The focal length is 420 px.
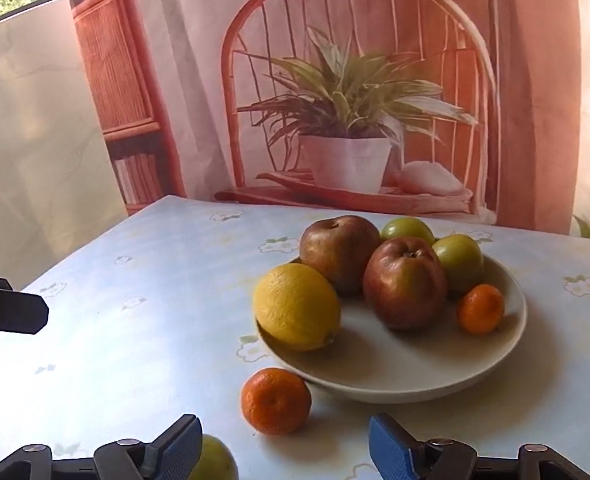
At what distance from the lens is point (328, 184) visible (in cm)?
64.8

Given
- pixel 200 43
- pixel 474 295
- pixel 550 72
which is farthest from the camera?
pixel 200 43

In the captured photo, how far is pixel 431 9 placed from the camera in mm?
462

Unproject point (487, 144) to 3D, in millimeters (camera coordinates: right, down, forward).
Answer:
(247, -132, 512)

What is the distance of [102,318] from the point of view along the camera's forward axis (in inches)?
14.81

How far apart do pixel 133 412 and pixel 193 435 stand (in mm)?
181

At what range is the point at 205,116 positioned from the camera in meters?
0.695

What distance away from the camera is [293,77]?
59.3 centimetres

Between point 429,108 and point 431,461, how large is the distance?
513 mm

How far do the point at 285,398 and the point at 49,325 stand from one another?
29.6 cm

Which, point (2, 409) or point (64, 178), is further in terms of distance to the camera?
point (64, 178)

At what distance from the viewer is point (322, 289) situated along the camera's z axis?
27.5 cm

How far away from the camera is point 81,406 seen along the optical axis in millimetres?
272

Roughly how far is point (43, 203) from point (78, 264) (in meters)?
0.585

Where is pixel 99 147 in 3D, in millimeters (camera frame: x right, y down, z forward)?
(-482, -249, 984)

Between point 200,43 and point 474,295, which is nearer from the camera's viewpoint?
point 474,295

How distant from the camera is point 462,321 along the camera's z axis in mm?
271

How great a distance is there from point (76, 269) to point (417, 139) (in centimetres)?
47.2

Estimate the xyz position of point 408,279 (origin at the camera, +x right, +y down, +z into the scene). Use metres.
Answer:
(0.071, 0.024, 0.264)

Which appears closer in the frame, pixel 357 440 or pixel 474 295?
pixel 357 440

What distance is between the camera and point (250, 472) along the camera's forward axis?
20.8 centimetres

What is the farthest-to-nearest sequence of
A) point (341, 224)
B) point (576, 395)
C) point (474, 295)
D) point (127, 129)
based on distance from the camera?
point (127, 129) → point (341, 224) → point (474, 295) → point (576, 395)

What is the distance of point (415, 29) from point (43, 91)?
0.848m
